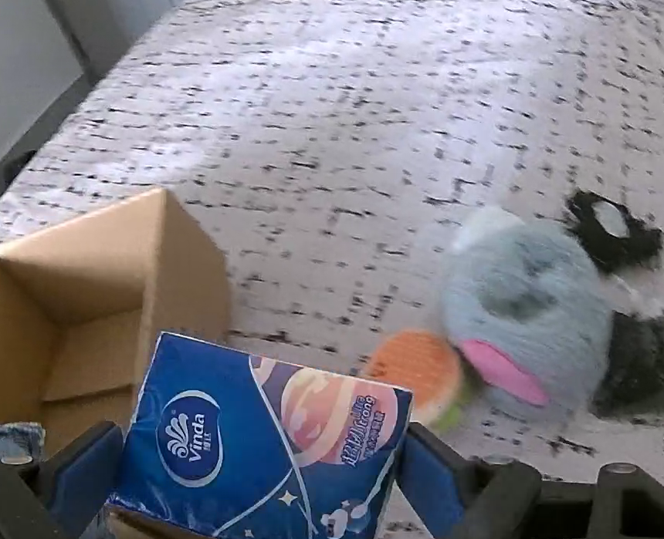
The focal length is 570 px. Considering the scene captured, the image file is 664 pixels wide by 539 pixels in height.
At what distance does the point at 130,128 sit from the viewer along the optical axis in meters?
0.584

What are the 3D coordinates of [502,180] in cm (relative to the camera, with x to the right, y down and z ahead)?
(12.1, -6.3, 39.5)

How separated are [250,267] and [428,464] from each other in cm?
30.4

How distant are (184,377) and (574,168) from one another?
0.344 metres

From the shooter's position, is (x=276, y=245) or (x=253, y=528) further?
(x=276, y=245)

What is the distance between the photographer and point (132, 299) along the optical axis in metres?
0.393

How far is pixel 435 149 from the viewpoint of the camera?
0.428 meters

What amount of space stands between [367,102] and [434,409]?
32.6 cm

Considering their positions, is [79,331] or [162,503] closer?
[162,503]

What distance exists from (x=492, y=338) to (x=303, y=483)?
0.157 meters

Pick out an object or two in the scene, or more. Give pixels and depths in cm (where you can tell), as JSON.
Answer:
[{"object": "blue Vinda tissue pack", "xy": [265, 448], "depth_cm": 12.4}, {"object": "burger plush", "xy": [420, 375]}, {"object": "box", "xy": [80, 325], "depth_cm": 40.6}, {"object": "grey fluffy plush", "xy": [528, 317], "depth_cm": 25.8}]

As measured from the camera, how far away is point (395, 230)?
15.25 inches

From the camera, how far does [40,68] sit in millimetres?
1561

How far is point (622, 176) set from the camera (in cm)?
37.5

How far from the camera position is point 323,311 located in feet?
1.181

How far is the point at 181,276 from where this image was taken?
0.309m

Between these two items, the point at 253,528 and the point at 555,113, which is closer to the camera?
the point at 253,528

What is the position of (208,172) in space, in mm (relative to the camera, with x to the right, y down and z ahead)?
(-106, -85, 490)
